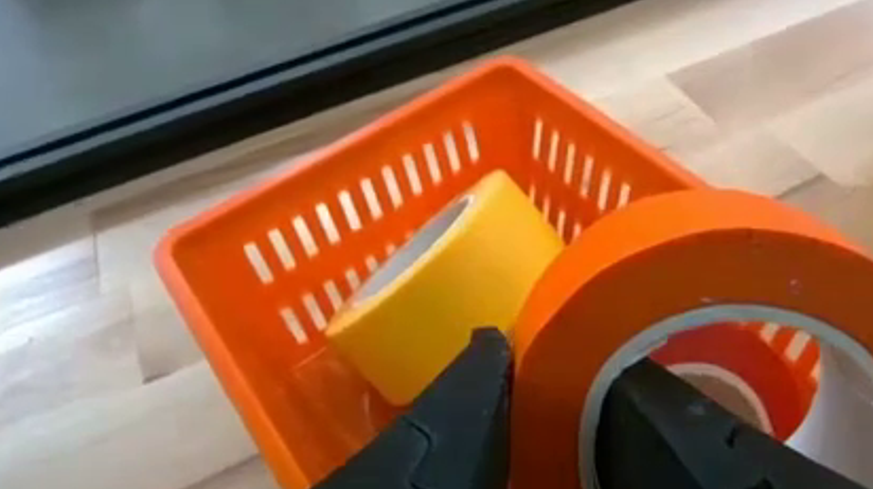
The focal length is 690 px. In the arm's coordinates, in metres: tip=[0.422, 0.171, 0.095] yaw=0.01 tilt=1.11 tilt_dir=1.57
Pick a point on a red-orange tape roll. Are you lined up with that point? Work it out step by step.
Red-orange tape roll: pixel (708, 257)
Spot straight below the gripper: (550, 363)
Gap right in the picture ~ 0.017 m
Gap up in the picture ~ -0.005 m (measured parallel to the ground, though from here the point appears above the landing spot)
Picture right, in the arm's axes = (cos(yaw), sin(yaw)) = (cos(0.01), sin(0.01)) = (1.000, 0.010)
Picture up, in the arm's axes = (-sin(yaw), cos(yaw)) = (-0.010, 1.000)
Move = gap right * picture right + gap up * picture up = 0.017 * (1.000, 0.010) + (-0.005) * (-0.010, 1.000) = (0.017, -0.005) m
New position = tip + move = (0.422, 0.171) + (0.017, -0.005) = (0.439, 0.166) m
Length of the move = sqrt(0.017**2 + (-0.005)**2) = 0.018 m
Lined up (within 0.02 m)? 0.018 < 0.02, so yes
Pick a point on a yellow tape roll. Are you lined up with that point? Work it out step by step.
Yellow tape roll: pixel (450, 286)
Spot straight below the gripper: (550, 363)
Gap right in the picture ~ -0.019 m
Gap up in the picture ~ 0.038 m
Picture right, in the arm's axes = (cos(yaw), sin(yaw)) = (cos(0.01), sin(0.01)) = (1.000, 0.010)
Picture up, in the arm's axes = (-sin(yaw), cos(yaw)) = (-0.010, 1.000)
Move = gap right * picture right + gap up * picture up = -0.019 * (1.000, 0.010) + 0.038 * (-0.010, 1.000) = (-0.019, 0.038) m
New position = tip + move = (0.422, 0.171) + (-0.019, 0.038) = (0.403, 0.209) m
Length of the move = sqrt((-0.019)**2 + 0.038**2) = 0.042 m
Lined up (within 0.02 m)? 0.042 >= 0.02, so no
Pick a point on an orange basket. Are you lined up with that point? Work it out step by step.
Orange basket: pixel (276, 255)
Spot straight below the gripper: (550, 363)
Gap right in the picture ~ -0.067 m
Gap up in the picture ~ 0.065 m
Picture right, in the arm's axes = (cos(yaw), sin(yaw)) = (cos(0.01), sin(0.01)) = (1.000, 0.010)
Picture up, in the arm's axes = (-sin(yaw), cos(yaw)) = (-0.010, 1.000)
Move = gap right * picture right + gap up * picture up = -0.067 * (1.000, 0.010) + 0.065 * (-0.010, 1.000) = (-0.068, 0.064) m
New position = tip + move = (0.422, 0.171) + (-0.068, 0.064) = (0.354, 0.235) m
Length of the move = sqrt((-0.068)**2 + 0.064**2) = 0.093 m
Lined up (within 0.02 m)? 0.093 >= 0.02, so no
